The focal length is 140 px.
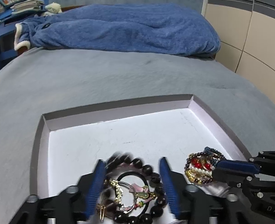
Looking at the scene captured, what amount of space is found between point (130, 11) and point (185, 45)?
472 millimetres

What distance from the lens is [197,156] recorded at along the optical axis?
0.187 m

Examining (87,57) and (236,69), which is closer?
(87,57)

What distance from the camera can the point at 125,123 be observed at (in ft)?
0.782

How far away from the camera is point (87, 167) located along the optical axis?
16.4 cm

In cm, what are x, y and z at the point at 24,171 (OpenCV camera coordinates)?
(-15.7, 7.8, 13.6)

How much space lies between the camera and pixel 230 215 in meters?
0.045

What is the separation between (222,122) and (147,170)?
17.0 cm

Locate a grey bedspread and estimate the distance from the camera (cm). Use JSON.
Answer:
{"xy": [86, 86], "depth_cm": 34.1}

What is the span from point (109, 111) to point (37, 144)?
12.7cm

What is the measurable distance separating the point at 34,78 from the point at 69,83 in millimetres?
156

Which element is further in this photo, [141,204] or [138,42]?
[138,42]

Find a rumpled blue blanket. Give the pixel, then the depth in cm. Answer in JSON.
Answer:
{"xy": [132, 28], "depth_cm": 76.1}

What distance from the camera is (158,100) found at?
261mm

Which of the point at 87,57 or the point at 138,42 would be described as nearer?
the point at 87,57

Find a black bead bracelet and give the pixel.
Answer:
(146, 219)

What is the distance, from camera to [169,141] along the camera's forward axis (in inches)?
8.59

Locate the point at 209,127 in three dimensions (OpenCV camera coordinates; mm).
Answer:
(142, 27, 255)

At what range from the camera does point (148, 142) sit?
0.211m

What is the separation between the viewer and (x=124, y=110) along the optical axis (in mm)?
241

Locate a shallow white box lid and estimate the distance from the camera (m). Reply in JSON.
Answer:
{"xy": [155, 134], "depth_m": 0.228}
